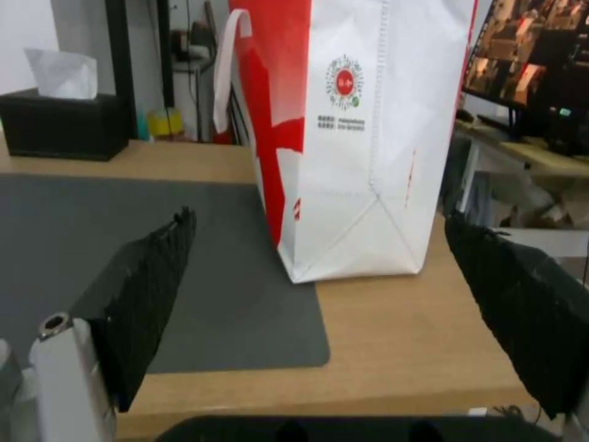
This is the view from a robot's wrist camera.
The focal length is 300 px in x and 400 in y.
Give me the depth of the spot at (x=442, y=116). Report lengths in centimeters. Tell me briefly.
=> 38.6 centimetres, roughly.
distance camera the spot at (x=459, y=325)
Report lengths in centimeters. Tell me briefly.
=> Its depth is about 39.2 centimetres.
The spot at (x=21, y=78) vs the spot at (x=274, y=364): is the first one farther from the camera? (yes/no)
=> Yes
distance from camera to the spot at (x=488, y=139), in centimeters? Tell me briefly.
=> Roughly 129.4 centimetres.
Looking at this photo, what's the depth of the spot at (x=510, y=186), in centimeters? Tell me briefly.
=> Somewhere near 163.9 centimetres.
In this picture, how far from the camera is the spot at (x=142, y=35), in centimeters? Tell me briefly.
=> It's roughly 120.8 centimetres from the lens.
